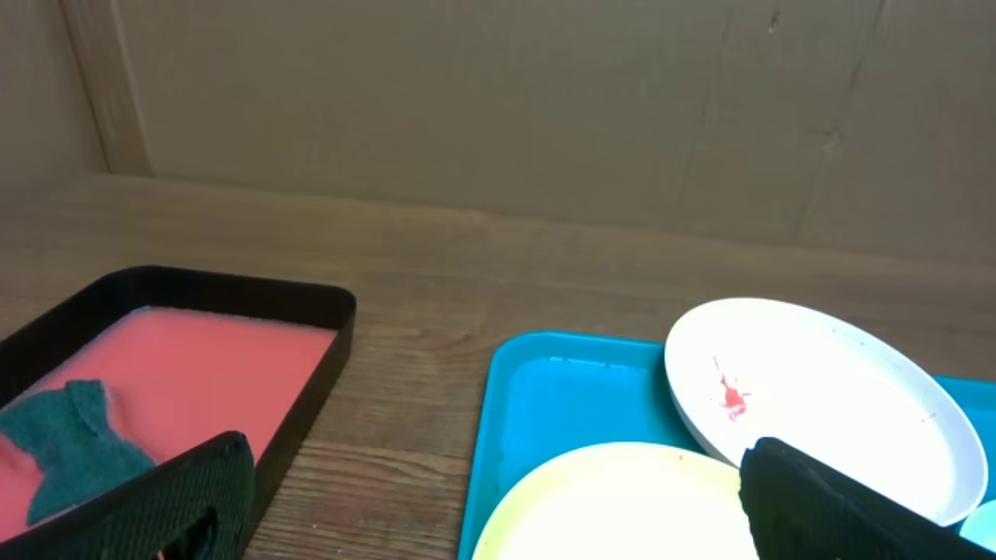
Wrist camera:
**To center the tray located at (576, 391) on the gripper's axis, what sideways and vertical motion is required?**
5.4 centimetres to the right, 15.0 centimetres down.

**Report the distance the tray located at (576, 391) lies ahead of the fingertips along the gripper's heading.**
21.0 centimetres.

